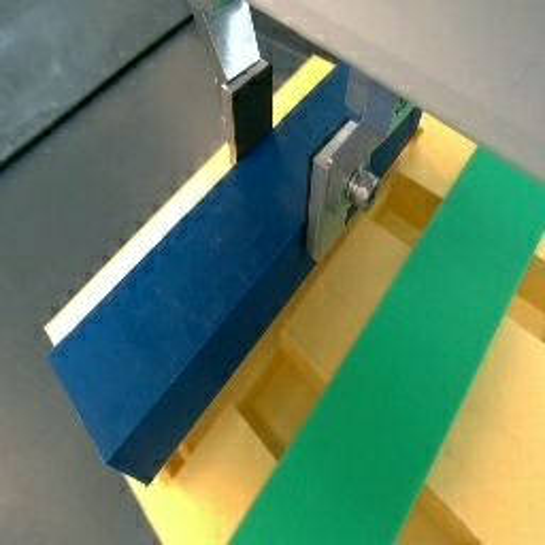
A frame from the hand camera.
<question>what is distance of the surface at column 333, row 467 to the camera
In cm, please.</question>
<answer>~10.6 cm</answer>
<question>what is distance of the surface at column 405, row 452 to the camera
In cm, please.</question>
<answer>~10.5 cm</answer>
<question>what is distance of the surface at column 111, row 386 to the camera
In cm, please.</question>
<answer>~11.2 cm</answer>
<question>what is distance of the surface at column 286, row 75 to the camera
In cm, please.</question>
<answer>~34.1 cm</answer>
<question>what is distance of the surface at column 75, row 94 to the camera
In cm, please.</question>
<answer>~35.7 cm</answer>
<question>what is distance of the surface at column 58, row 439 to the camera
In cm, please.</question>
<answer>~20.5 cm</answer>
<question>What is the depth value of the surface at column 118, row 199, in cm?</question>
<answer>~29.2 cm</answer>
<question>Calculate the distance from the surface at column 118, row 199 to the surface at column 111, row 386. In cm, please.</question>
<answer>~21.1 cm</answer>
